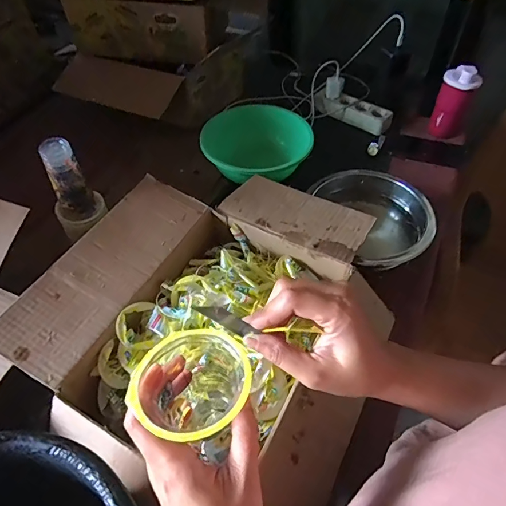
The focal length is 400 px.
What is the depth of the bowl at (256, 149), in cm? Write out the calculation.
Opposite edges: (199, 143), (313, 143)
Actual span ≈ 24.0 cm
Span in the image = 313 − 199 = 114 px
Distance = focal length × actual span / span in the image = 400 × 24.0 / 114 = 84.2 cm
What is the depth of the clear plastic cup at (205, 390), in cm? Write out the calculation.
Opposite edges: (127, 387), (251, 387)
Actual span ≈ 8.6 cm
Span in the image = 251 − 127 = 124 px
Distance = focal length × actual span / span in the image = 400 × 8.6 / 124 = 27.7 cm
